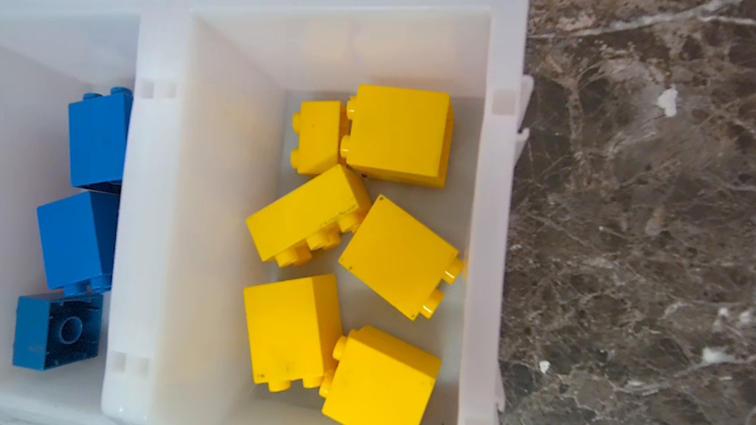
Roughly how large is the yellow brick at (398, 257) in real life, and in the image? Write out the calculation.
Physical size ≈ 3.8 cm
Endpoints: (359, 227), (436, 287)
Size in pixels = √((436 − 359)² + (287 − 227)²) = 98 px
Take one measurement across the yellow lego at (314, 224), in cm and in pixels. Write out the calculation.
Physical size ≈ 2.7 cm
Endpoints: (293, 190), (329, 248)
Size in pixels = √((329 − 293)² + (248 − 190)²) = 68 px
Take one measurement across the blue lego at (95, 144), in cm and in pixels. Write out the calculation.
Physical size ≈ 4.1 cm
Endpoints: (90, 189), (101, 96)
Size in pixels = √((101 − 90)² + (189 − 96)²) = 94 px
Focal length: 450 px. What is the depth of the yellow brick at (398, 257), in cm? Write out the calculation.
Depth = focal length × physical size / size in pixels = 450 × 3.8 / 98 = 17.4 cm
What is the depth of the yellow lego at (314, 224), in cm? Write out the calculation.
Depth = focal length × physical size / size in pixels = 450 × 2.7 / 68 = 17.9 cm
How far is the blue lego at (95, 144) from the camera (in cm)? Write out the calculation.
Depth = focal length × physical size / size in pixels = 450 × 4.1 / 94 = 19.6 cm
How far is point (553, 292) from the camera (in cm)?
20.0
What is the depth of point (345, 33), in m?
0.156
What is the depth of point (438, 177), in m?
0.182
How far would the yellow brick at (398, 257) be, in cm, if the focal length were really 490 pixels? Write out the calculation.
Depth = focal length × physical size / size in pixels = 490 × 3.8 / 98 = 19.0 cm
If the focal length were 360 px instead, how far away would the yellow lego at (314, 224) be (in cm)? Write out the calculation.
Depth = focal length × physical size / size in pixels = 360 × 2.7 / 68 = 14.3 cm
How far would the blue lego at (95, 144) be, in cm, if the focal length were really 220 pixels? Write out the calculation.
Depth = focal length × physical size / size in pixels = 220 × 4.1 / 94 = 9.6 cm
